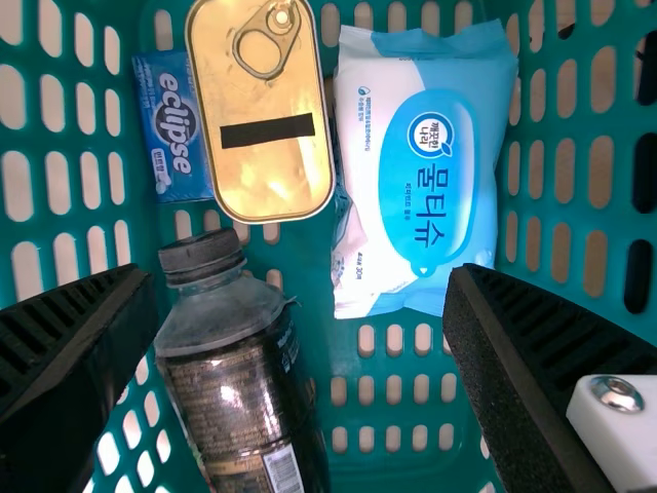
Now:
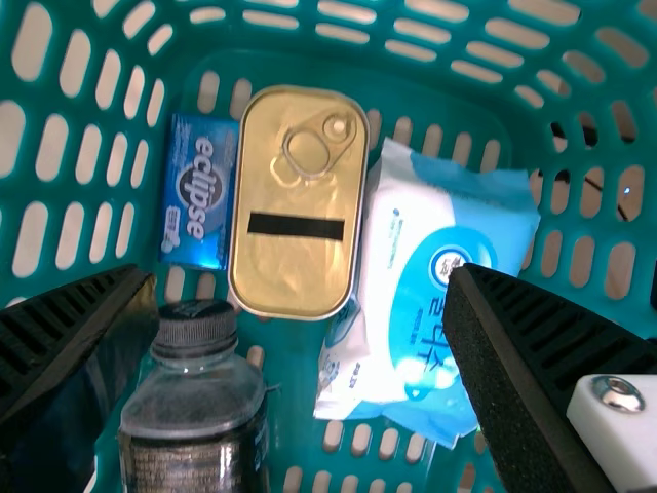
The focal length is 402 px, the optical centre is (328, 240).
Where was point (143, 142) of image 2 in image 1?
[110, 90]
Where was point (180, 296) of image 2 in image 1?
[190, 234]
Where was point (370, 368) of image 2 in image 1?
[371, 254]
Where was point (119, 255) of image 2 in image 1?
[117, 202]
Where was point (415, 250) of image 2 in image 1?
[389, 125]
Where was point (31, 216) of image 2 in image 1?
[12, 166]
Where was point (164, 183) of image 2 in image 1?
[143, 128]
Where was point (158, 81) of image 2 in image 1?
[108, 28]
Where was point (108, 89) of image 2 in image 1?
[54, 37]
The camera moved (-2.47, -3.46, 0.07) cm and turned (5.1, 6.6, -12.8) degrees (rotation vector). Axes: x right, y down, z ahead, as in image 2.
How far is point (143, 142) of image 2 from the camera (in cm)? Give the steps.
In image 1: (110, 90)
Lens distortion: small
Corrected for the turn = (110, 90) rotated by (-5.1, -6.6, 12.8) degrees = (93, 70)
Parallax in y = 70 − 142 = -72 px
Pixels from centre = 70 − 240 = -170 px
Depth = (focal length × move down − pixels from centre × move ahead) ÷ parallax = (402 × (-3.46) − (-170) × 0.07) ÷ (-72) = (-1390.92 − (-11.9)) ÷ (-72) = -1379.02 ÷ (-72) = 19.2 cm
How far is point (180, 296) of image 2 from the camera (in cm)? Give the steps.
In image 1: (190, 234)
Lens distortion: small
Corrected for the turn = (190, 234) rotated by (-5.1, -6.6, 12.8) degrees = (137, 233)
Parallax in y = 233 − 296 = -63 px
Pixels from centre = 233 − 240 = -7 px
Depth = (focal length × move down − pixels from centre × move ahead) ÷ parallax = (402 × (-3.46) − (-7) × 0.07) ÷ (-63) = (-1390.92 − (-0.49)) ÷ (-63) = -1390.43 ÷ (-63) = 22.1 cm
